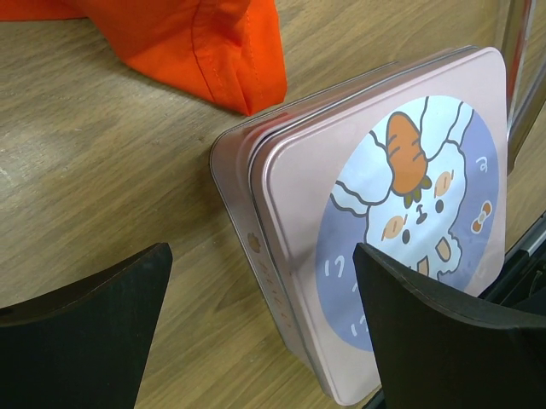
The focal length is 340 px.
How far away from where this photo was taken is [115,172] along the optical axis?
177 millimetres

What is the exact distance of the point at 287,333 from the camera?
0.231 m

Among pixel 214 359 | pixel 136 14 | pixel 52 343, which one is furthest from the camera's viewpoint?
pixel 214 359

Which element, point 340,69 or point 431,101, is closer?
point 431,101

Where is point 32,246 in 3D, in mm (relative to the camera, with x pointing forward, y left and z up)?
(165, 121, -19)

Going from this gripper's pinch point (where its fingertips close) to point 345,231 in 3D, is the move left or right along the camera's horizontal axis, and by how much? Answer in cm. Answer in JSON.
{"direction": "right", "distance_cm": 4.3}

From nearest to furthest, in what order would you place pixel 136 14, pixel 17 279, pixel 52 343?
1. pixel 52 343
2. pixel 136 14
3. pixel 17 279

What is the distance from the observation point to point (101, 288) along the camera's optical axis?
3.63 inches

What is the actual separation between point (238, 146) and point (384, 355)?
4.26 inches

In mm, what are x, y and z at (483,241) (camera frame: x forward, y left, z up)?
(245, -154, -25)

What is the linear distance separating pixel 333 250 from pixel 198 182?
8.8 cm

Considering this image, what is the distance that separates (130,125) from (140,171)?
25mm

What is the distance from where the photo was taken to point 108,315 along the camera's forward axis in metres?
0.095

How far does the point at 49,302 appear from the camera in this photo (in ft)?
0.269

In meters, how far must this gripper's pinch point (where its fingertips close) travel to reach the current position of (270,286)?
0.068

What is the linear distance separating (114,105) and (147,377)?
0.162 m

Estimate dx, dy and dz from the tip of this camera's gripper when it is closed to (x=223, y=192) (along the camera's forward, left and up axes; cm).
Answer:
(5.2, 2.5, 2.9)

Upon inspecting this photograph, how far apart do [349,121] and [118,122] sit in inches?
4.65

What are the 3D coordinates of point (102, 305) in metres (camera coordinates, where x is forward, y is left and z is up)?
(0.092, 0.048, -0.027)

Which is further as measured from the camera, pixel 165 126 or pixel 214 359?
pixel 214 359

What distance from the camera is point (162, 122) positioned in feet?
0.601

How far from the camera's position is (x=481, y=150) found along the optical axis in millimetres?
216

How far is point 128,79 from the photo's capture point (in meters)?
0.172

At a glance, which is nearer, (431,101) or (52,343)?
(52,343)

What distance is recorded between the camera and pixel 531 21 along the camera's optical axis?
29.9 cm

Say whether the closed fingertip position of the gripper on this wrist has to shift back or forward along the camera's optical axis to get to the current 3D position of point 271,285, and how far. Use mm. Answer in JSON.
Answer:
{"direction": "forward", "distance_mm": 55}

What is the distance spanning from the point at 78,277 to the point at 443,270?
226mm
